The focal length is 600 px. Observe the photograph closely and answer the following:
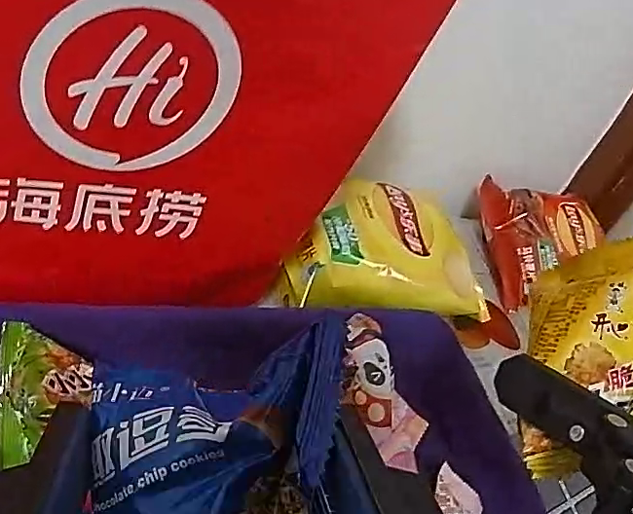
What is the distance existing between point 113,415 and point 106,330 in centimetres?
17.9

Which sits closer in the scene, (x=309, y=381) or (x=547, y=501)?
(x=309, y=381)

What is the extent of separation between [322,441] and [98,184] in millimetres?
175

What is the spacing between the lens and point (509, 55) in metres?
0.478

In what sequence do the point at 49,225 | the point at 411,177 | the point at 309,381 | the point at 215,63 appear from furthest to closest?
the point at 411,177 → the point at 49,225 → the point at 215,63 → the point at 309,381

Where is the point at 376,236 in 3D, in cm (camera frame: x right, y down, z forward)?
(4.1, -1.4, 40.9)

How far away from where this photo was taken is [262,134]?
0.825ft

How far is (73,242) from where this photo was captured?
257mm

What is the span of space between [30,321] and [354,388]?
0.530ft

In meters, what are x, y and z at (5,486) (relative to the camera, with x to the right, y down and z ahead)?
(-0.047, 0.036, 0.079)

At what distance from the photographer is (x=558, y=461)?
18.1cm

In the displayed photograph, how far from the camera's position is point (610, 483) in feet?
0.454

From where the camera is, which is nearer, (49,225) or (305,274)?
(49,225)

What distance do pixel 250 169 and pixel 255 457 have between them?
0.567 ft

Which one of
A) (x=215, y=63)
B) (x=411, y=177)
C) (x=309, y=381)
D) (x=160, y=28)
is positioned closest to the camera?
(x=309, y=381)

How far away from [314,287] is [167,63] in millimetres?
191

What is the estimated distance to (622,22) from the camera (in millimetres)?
506

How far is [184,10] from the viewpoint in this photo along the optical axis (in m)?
0.193

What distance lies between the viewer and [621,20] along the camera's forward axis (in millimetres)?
503

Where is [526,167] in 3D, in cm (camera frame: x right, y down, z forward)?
(22.7, -9.4, 61.0)

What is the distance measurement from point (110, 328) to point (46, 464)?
20.4cm

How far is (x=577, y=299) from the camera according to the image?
0.655 feet

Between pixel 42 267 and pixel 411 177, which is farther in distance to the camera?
pixel 411 177
